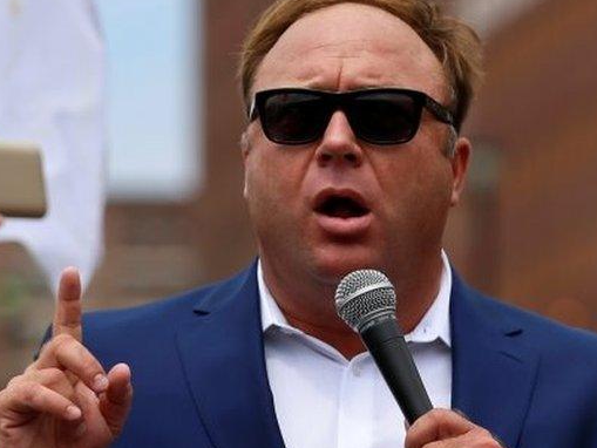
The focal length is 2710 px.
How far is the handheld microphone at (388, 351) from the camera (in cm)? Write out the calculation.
Opposite edges: (347, 273), (432, 408)
Physical span across the view ≈ 22.8 cm
Span in pixels = √((432 - 347)² + (408 - 273)²) = 160 px
Distance = focal length × physical span / span in pixels = 2710 × 22.8 / 160 = 386.2 cm
